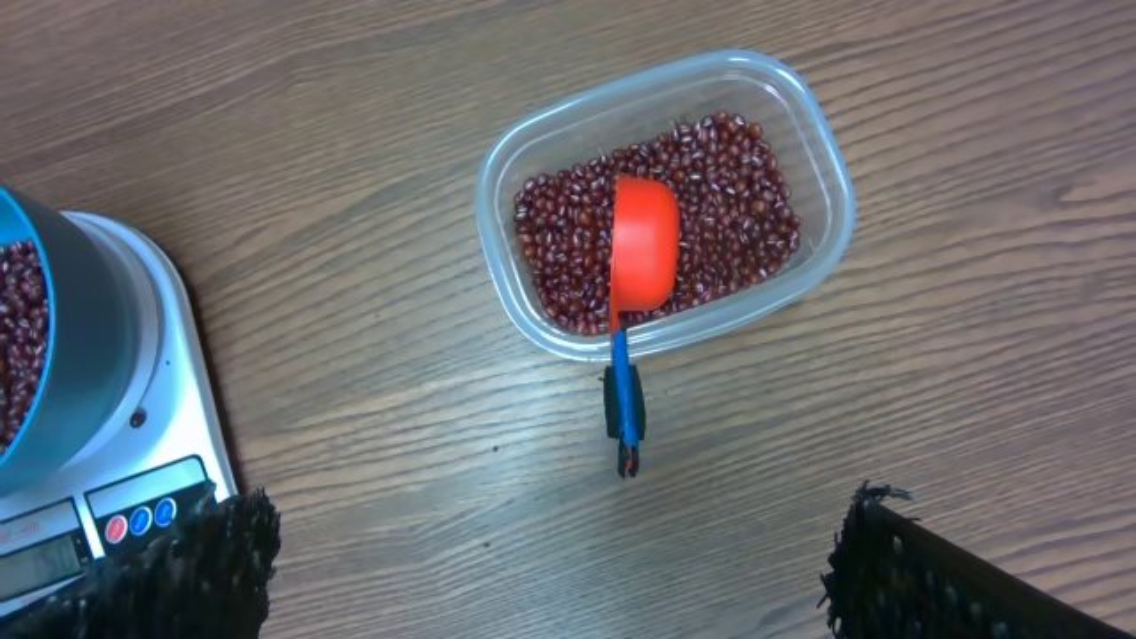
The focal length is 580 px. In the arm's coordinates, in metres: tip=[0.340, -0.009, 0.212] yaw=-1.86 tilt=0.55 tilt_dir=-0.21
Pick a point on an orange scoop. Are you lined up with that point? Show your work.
Orange scoop: at (645, 228)
Spot straight below the gripper: (586, 428)
Error right in the picture ≈ 0.027 m
Error up in the picture ≈ 0.091 m
Picture right, in the arm's axes = (cos(yaw), sin(yaw)) = (cos(-1.86), sin(-1.86)) = (-0.285, -0.958)
Picture up, in the arm's axes = (-sin(yaw), cos(yaw)) = (0.958, -0.285)
Move = error right × picture right + error up × picture up = 0.027 × (-0.285, -0.958) + 0.091 × (0.958, -0.285) = (0.079, -0.052) m
New position = tip + move = (0.340, -0.009) + (0.079, -0.052) = (0.419, -0.061) m
Length of the move = √(0.079² + (-0.052)²) = 0.095 m
Lined up (within 0.02 m)? 0.095 ≥ 0.02, so no
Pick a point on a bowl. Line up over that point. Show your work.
Bowl: at (613, 116)
Spot straight below the gripper: (586, 428)
Error right in the picture ≈ 0.014 m
Error up in the picture ≈ 0.148 m
Picture right, in the arm's axes = (cos(yaw), sin(yaw)) = (cos(-1.86), sin(-1.86)) = (-0.285, -0.958)
Picture up, in the arm's axes = (-sin(yaw), cos(yaw)) = (0.958, -0.285)
Move = error right × picture right + error up × picture up = 0.014 × (-0.285, -0.958) + 0.148 × (0.958, -0.285) = (0.138, -0.056) m
New position = tip + move = (0.340, -0.009) + (0.138, -0.056) = (0.478, -0.065) m
Length of the move = √(0.138² + (-0.056)²) = 0.149 m
Lined up before the move (within 0.02 m)? 0.149 ≥ 0.02, so no
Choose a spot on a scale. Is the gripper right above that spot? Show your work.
Scale: at (148, 467)
Spot straight below the gripper: (586, 428)
Error right in the picture ≈ -0.234 m
Error up in the picture ≈ -0.022 m
Picture right, in the arm's axes = (cos(yaw), sin(yaw)) = (cos(-1.86), sin(-1.86)) = (-0.285, -0.958)
Picture up, in the arm's axes = (-sin(yaw), cos(yaw)) = (0.958, -0.285)
Move = error right × picture right + error up × picture up = -0.234 × (-0.285, -0.958) + (-0.022) × (0.958, -0.285) = (0.046, 0.230) m
New position = tip + move = (0.340, -0.009) + (0.046, 0.230) = (0.386, 0.221) m
Length of the move = √(0.046² + 0.230²) = 0.235 m
Lined up (within 0.02 m)? 0.235 ≥ 0.02, so no
